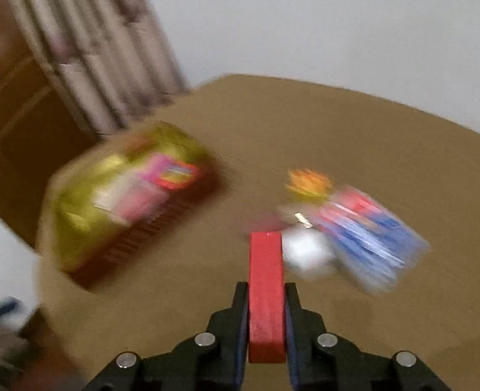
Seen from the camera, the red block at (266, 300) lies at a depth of 3.9in.
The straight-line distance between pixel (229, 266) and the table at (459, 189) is 11.0in.
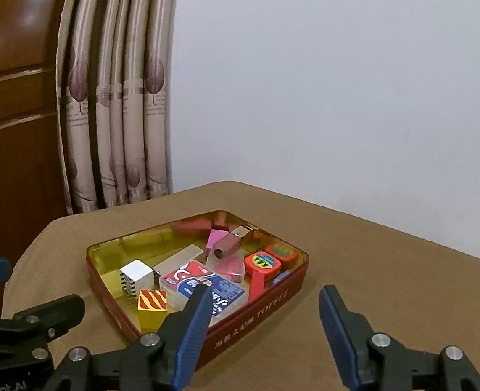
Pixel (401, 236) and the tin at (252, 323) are 16.4in apart.
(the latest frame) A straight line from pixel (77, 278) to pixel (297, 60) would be 28.3in long.
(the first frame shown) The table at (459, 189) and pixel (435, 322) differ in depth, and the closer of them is pixel (435, 322).
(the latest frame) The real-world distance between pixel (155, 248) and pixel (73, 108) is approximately 27.5in.
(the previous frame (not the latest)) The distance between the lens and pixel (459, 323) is 5.4in.
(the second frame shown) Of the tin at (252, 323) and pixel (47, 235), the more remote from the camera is pixel (47, 235).
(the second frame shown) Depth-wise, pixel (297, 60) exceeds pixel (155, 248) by 10.9in.
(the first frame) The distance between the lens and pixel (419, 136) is 12.0in.
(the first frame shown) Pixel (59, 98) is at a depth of 29.7in.
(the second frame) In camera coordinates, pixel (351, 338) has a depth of 2.9in.
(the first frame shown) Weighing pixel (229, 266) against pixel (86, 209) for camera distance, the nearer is pixel (229, 266).
